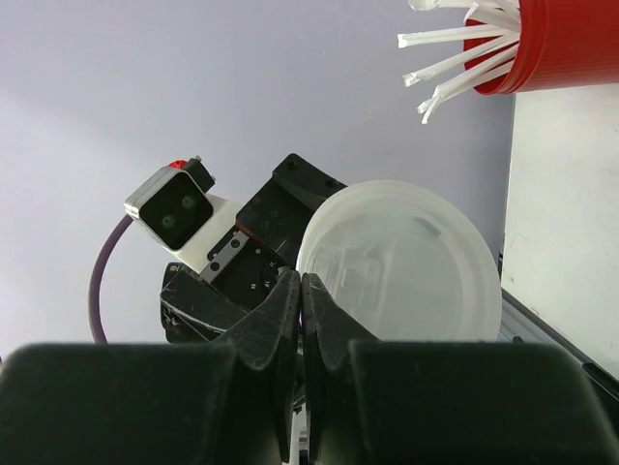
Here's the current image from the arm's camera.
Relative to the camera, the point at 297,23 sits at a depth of 56.5 cm.
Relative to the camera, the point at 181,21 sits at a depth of 54.9 cm.
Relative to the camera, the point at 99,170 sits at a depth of 59.0 cm.
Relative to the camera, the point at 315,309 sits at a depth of 10.0 cm.
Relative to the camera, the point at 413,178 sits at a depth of 65.4 cm.
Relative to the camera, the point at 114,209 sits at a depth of 61.0 cm.
